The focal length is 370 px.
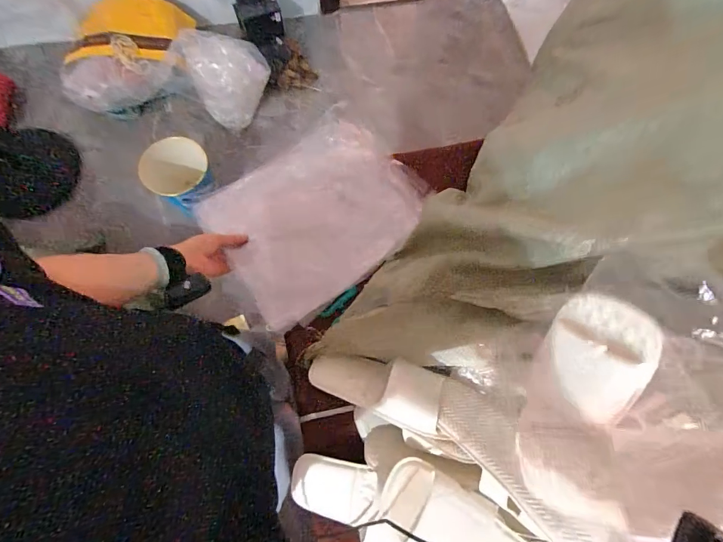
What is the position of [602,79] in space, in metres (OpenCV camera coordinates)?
(0.368, -0.292, 0.560)

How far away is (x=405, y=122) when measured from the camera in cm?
227.7

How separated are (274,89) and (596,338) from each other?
176.6 cm

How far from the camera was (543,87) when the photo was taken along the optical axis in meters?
0.635

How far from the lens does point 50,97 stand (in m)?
1.595

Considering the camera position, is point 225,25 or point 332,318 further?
point 225,25

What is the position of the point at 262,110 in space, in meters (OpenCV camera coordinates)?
(-0.469, -0.756, 1.735)

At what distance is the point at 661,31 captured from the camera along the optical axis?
52.6cm

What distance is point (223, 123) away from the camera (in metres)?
1.676

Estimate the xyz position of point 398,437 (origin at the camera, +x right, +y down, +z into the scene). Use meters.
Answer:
(0.062, 0.275, 0.608)

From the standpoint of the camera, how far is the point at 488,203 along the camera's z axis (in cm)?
59.4

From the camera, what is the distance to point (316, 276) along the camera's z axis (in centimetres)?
70.5

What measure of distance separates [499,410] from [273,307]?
41.1 cm

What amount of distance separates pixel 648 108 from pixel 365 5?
73.55 inches

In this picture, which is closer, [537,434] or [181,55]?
[537,434]

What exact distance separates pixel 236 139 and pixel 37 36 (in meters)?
1.056

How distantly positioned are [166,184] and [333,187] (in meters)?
1.241

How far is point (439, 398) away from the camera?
1.918 ft

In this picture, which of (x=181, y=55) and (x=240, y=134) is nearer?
(x=181, y=55)

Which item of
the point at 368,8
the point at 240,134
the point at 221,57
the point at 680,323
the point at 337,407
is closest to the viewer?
the point at 680,323

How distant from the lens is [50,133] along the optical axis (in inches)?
65.78

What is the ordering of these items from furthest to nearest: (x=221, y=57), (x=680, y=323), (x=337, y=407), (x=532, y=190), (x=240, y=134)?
(x=240, y=134) > (x=221, y=57) > (x=337, y=407) > (x=532, y=190) > (x=680, y=323)

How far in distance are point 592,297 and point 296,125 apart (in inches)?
64.76
